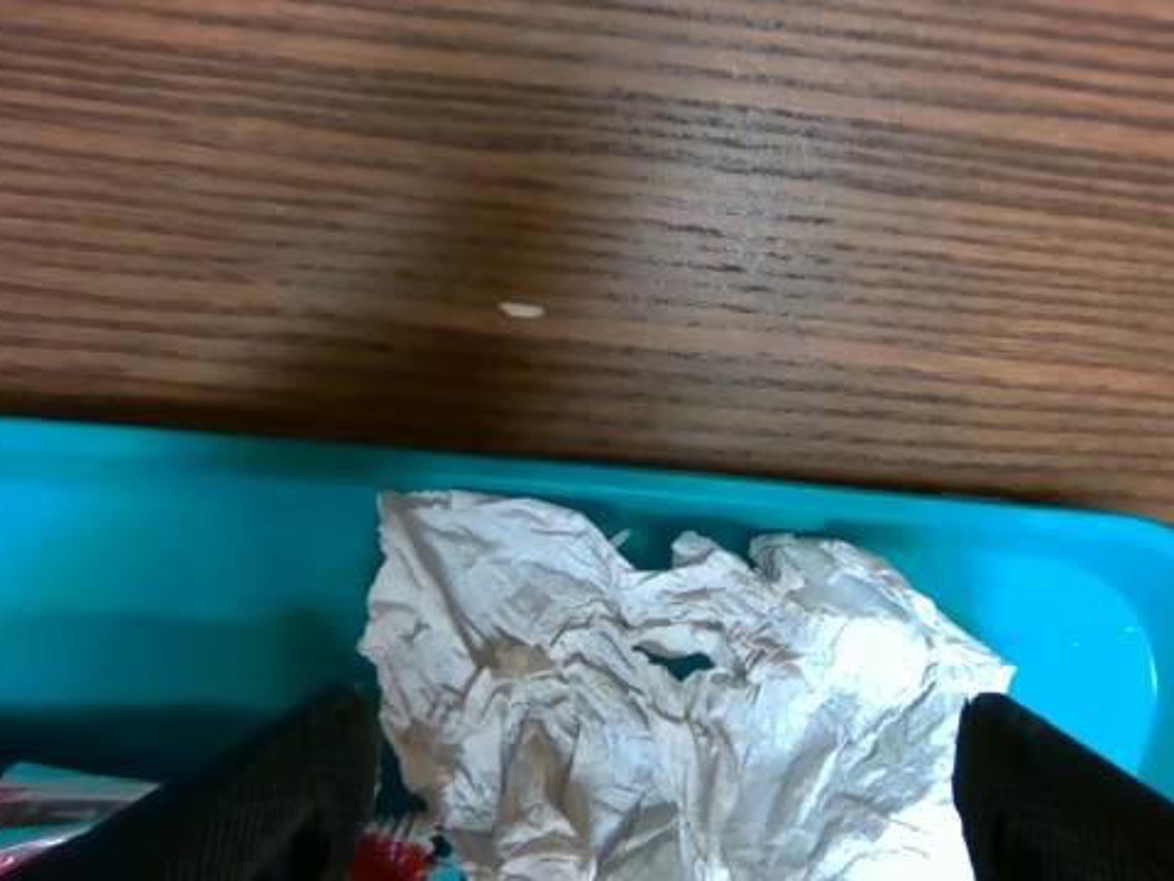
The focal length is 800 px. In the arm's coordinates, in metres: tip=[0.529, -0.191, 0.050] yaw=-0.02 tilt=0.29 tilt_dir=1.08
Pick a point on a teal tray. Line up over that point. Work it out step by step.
Teal tray: pixel (133, 564)
Going straight down, the gripper lands at: (635, 607)
Gap right in the picture ≈ -0.083 m
Gap up in the picture ≈ 0.004 m
Picture right, in the arm's axes = (cos(yaw), sin(yaw)) = (cos(-0.02), sin(-0.02)) = (1.000, -0.020)
Picture up, in the arm's axes = (-sin(yaw), cos(yaw)) = (0.020, 1.000)
Move = gap right × picture right + gap up × picture up = -0.083 × (1.000, -0.020) + 0.004 × (0.020, 1.000) = (-0.083, 0.006) m
Goal = tip + move = (0.529, -0.191) + (-0.083, 0.006) = (0.446, -0.185) m
Length of the move = √((-0.083)² + 0.006²) = 0.083 m
Lined up before the move (within 0.02 m)? 0.083 ≥ 0.02, so no
